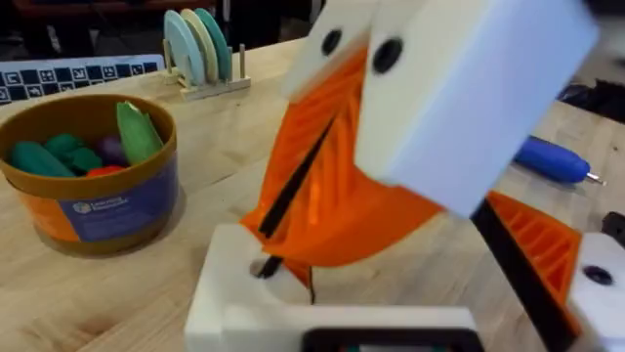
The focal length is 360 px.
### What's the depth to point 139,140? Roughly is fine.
around 34 cm

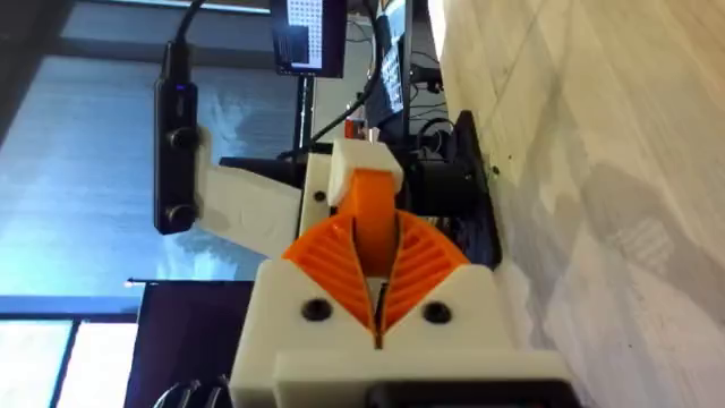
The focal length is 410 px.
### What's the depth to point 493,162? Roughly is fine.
around 43 cm

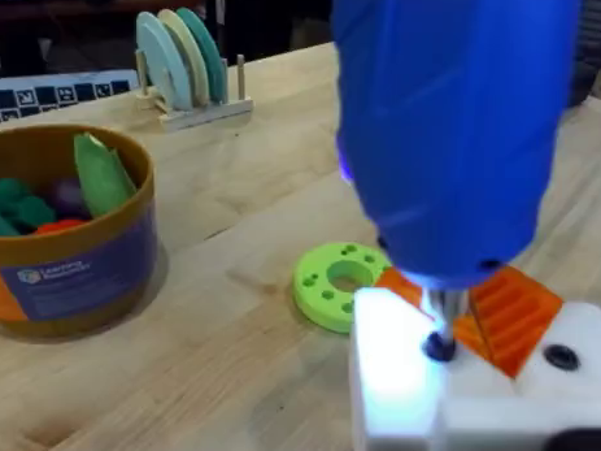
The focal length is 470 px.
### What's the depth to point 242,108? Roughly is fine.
around 64 cm

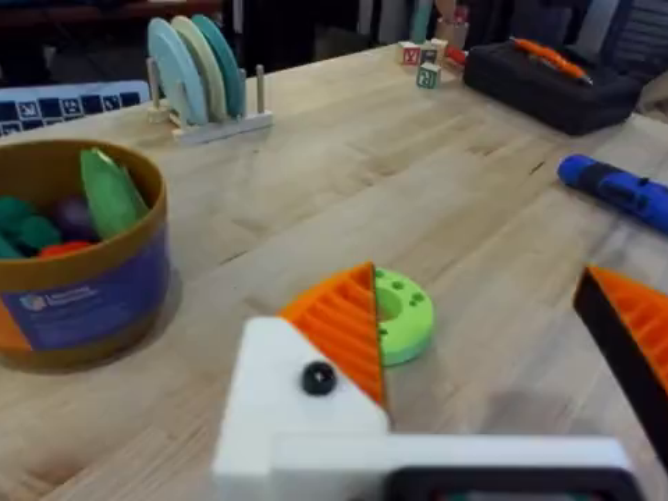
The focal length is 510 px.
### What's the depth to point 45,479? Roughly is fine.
around 28 cm

